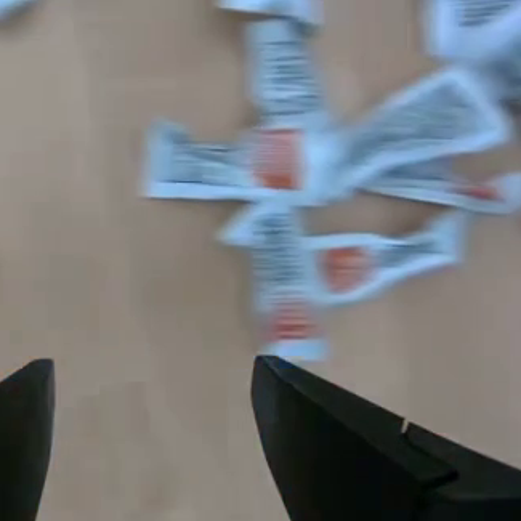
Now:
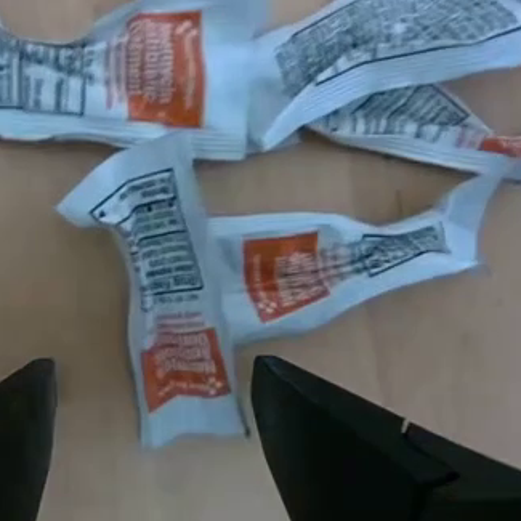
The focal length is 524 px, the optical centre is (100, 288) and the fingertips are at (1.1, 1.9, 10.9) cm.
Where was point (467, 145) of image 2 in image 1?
[449, 191]
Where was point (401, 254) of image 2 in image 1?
[413, 255]
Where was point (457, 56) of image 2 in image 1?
[440, 147]
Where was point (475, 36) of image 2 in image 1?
[450, 135]
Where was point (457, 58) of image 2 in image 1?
[440, 147]
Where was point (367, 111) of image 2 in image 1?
[391, 174]
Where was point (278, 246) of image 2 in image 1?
[342, 252]
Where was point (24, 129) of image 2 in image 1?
[198, 193]
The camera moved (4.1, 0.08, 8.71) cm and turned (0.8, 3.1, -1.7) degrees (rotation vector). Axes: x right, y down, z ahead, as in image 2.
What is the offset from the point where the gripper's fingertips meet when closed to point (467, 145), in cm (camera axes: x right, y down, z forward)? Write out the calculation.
Match in image 1: (449, 191)
Lens distortion: small
With the camera's turn undone = (449, 191) rotated by (-0.8, -3.1, 1.7) degrees = (411, 211)
Disparity in y = 211 − 145 = 66 px
Pixels from centre = 211 − 288 = -77 px
Depth = (focal length × move down − pixels from centre × move ahead) / disparity = (524 × 0.08 − (-77) × 8.71) / 66 = (41.92 − (-670.67)) / 66 = 712.59 / 66 = 10.8 cm
Right of the camera = (x − centre x) × depth / focal length = (467 − 100) × 10.8 / 524 = 7.6 cm
Down from the camera = (y − centre y) × depth / focal length = (145 − 288) × 10.8 / 524 = -2.9 cm
From the fingertips = (right, down, depth) − fingertips = (7.6, -2.9, 10.8) − (1.1, 1.9, 10.9) = (6.5, -4.8, -0.1) cm
Would the fingertips close on that exact spot? no
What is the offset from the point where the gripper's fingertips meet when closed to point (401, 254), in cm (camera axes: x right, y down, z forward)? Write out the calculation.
Match in image 1: (413, 255)
Lens distortion: small, but the shift is too small to rely on once the turn is undone
Estimated depth ≈ 10.9 cm
Right of the camera = (x − centre x) × depth / focal length = (401 − 100) × 10.9 / 524 = 6.3 cm
Down from the camera = (y − centre y) × depth / focal length = (254 − 288) × 10.9 / 524 = -0.7 cm
From the fingertips = (right, down, depth) − fingertips = (6.3, -0.7, 10.9) − (1.1, 1.9, 10.9) = (5.2, -2.6, 0.0) cm
Would the fingertips close on that exact spot? no
